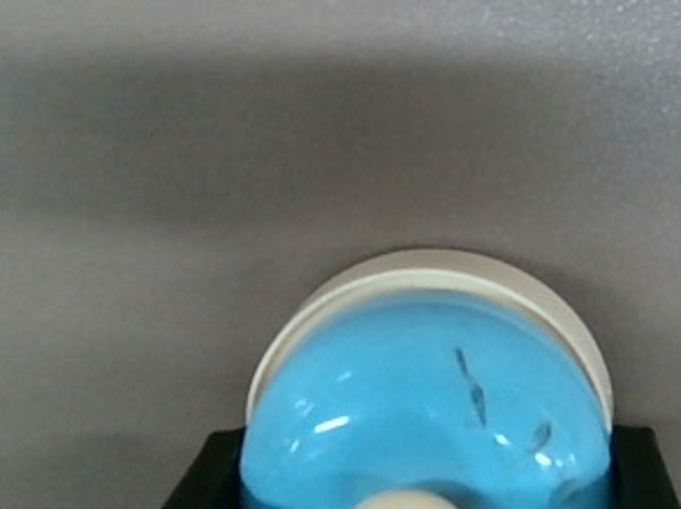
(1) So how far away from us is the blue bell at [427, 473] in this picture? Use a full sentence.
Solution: Along the camera's viewing axis, the blue bell at [427, 473] is 12.6 centimeters out.
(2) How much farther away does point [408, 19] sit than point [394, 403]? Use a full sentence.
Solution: Point [408, 19] sits deeper in the scene than point [394, 403], by 2.8 centimeters.
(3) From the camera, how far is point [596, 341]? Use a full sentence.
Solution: From the viewpoint of this photo, point [596, 341] is 16.2 centimeters away.
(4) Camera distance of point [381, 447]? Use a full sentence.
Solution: In this image, the depth of point [381, 447] is roughly 12.8 centimeters.
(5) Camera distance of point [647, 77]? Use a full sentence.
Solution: From where the picture was taken, point [647, 77] is about 15.1 centimeters away.
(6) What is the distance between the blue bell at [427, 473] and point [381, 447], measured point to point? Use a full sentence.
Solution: The distance from the blue bell at [427, 473] to point [381, 447] is 0.7 centimeters.
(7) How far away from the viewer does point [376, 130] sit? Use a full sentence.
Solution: The camera's distance to point [376, 130] comes out to 16.1 centimeters.
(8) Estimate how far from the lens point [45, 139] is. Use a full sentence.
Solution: The z-distance from the camera to point [45, 139] is 17.0 centimeters.
